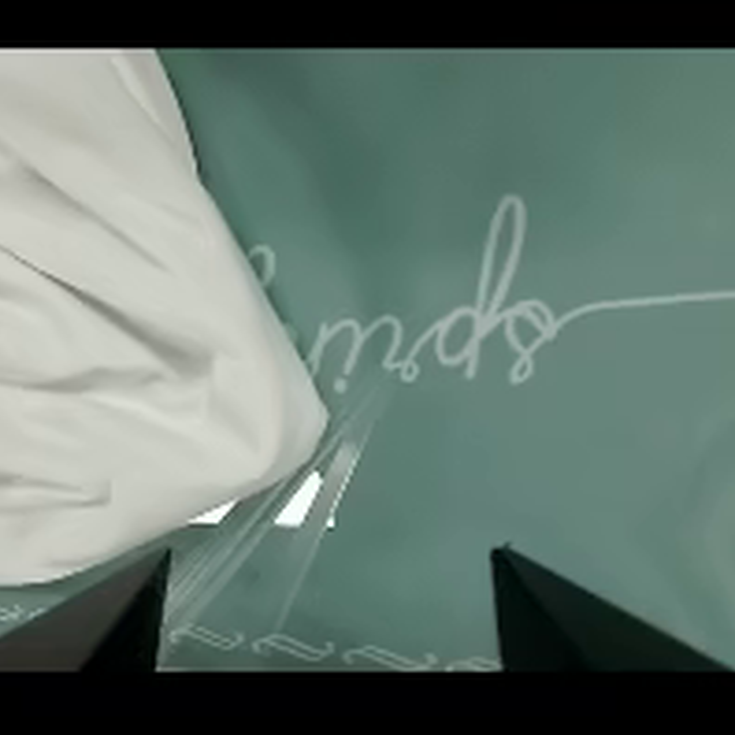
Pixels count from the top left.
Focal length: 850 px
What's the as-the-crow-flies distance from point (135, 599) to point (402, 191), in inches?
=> 4.6 in.
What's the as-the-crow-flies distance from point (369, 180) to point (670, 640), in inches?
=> 5.0 in.
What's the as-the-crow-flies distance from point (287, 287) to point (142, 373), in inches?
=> 1.9 in.
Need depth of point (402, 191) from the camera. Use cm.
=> 21.4 cm.
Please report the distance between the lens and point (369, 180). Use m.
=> 0.214 m.
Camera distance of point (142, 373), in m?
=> 0.240 m.
